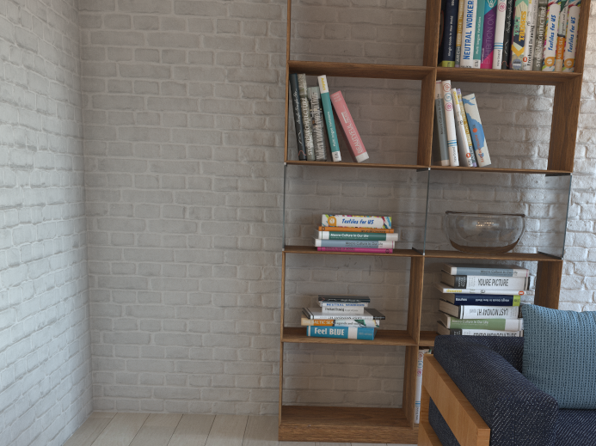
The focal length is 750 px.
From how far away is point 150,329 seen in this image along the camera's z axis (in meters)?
3.95

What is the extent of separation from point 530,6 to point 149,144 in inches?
74.7

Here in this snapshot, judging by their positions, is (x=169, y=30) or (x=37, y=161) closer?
(x=37, y=161)

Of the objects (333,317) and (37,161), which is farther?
(333,317)

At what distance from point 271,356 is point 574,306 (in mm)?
1636

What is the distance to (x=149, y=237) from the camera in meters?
3.92

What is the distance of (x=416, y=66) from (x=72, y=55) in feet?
5.26

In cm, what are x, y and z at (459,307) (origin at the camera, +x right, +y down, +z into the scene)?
(77, 40, 354)

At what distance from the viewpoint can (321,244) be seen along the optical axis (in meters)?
3.56

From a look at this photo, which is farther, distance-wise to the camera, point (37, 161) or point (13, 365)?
point (37, 161)

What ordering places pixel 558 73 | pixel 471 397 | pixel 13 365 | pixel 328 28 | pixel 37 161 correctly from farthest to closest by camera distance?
pixel 328 28
pixel 558 73
pixel 37 161
pixel 13 365
pixel 471 397

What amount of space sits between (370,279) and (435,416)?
1.14 meters

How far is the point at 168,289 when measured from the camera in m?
3.94

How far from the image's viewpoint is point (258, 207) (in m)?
3.91

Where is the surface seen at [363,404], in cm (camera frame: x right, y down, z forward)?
(35, 97, 396)

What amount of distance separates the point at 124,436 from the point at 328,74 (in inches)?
78.7

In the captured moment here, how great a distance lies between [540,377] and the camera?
110 inches

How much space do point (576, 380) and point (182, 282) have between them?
2.05 m

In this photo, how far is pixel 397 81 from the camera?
3884 mm

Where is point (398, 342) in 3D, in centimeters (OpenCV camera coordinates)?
(48, 57, 354)

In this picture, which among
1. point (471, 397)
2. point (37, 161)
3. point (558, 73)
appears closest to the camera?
point (471, 397)

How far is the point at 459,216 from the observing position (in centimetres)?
359

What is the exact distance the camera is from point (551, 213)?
146 inches
